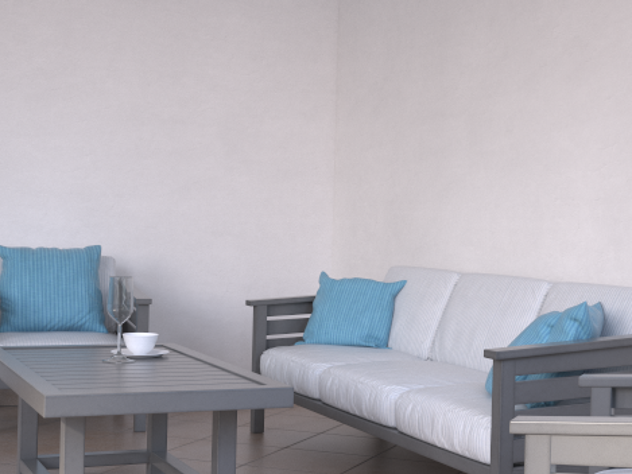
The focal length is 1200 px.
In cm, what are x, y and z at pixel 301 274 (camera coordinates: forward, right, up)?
(657, -8, -20)

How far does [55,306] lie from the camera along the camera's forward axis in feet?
18.2

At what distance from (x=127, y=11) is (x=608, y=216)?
2958 millimetres

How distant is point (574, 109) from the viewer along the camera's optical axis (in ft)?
14.8

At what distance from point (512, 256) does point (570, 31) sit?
95 cm

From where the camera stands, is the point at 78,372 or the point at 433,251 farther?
the point at 433,251

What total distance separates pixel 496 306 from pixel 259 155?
2.27 meters

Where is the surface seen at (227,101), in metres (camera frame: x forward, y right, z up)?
(6.38, -0.47, 0.72)

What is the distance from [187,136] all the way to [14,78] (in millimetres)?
924

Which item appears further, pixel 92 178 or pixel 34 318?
pixel 92 178

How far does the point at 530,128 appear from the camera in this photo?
480cm

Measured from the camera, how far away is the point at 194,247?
6.33 meters

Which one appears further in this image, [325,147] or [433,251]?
[325,147]

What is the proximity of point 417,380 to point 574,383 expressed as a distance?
81 cm

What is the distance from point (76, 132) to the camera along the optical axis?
6081 mm

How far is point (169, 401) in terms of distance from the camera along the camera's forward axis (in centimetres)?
332

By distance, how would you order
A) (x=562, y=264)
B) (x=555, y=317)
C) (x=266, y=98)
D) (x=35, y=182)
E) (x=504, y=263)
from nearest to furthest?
(x=555, y=317)
(x=562, y=264)
(x=504, y=263)
(x=35, y=182)
(x=266, y=98)

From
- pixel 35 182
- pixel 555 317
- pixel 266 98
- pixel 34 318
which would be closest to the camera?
pixel 555 317

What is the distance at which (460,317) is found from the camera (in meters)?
4.74

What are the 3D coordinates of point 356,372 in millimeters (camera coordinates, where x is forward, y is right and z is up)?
(4453, 152, -505)

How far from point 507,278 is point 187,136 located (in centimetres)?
232

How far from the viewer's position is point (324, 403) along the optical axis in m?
4.69

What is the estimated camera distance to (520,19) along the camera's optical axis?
4883 mm
